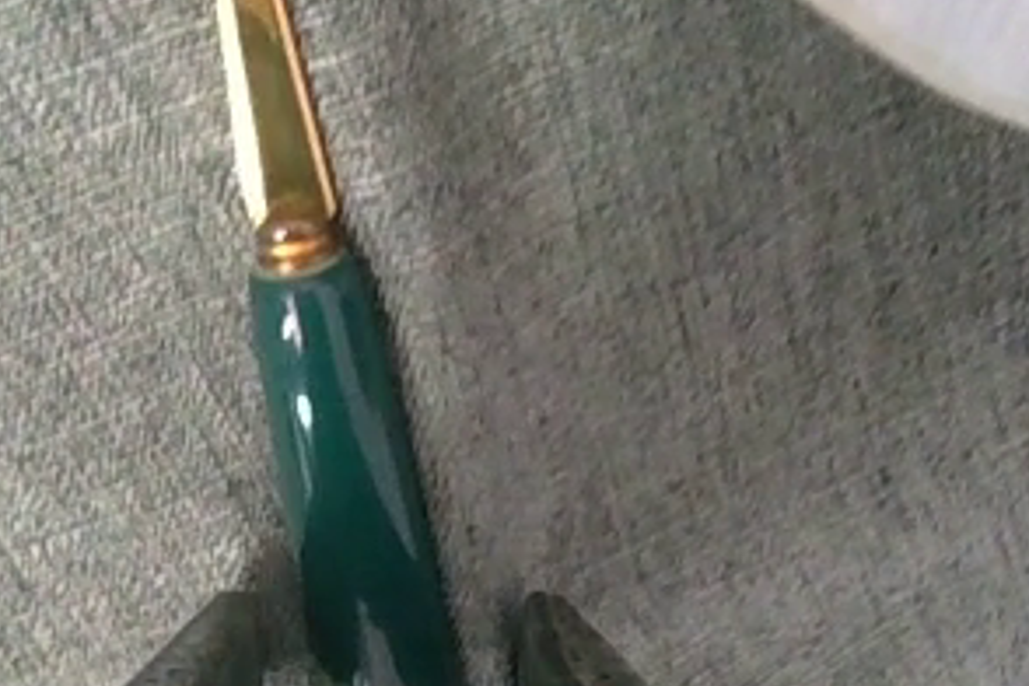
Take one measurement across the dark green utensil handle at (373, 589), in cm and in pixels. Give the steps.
Physical span ≈ 1.5 cm
Edges: (305, 604), (439, 575)
Span in the image = √((439 − 305)² + (604 − 575)²) = 137 px
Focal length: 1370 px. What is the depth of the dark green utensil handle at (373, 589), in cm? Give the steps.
Depth = focal length × physical span / span in the image = 1370 × 1.5 / 137 = 15.0 cm
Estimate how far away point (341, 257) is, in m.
0.14
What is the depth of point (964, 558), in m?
0.16
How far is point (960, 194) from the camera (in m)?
0.14
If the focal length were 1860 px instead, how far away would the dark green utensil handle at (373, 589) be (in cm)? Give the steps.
Depth = focal length × physical span / span in the image = 1860 × 1.5 / 137 = 20.4 cm
